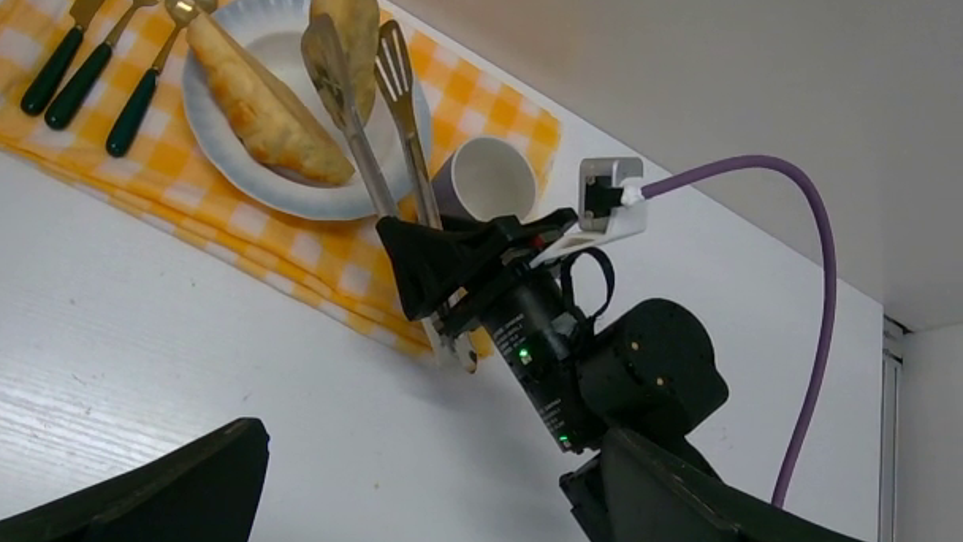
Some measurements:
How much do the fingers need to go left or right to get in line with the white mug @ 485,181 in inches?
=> 1.1 inches to the right, roughly.
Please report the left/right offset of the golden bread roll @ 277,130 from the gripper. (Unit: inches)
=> Maybe 5.1 inches to the left.
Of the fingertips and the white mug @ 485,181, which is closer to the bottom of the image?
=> The fingertips are closer to the bottom edge than the white mug @ 485,181.
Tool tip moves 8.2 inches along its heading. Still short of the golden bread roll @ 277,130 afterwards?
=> yes
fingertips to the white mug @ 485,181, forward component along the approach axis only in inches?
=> 15.6 inches in the pointing direction.
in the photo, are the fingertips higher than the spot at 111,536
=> Yes.
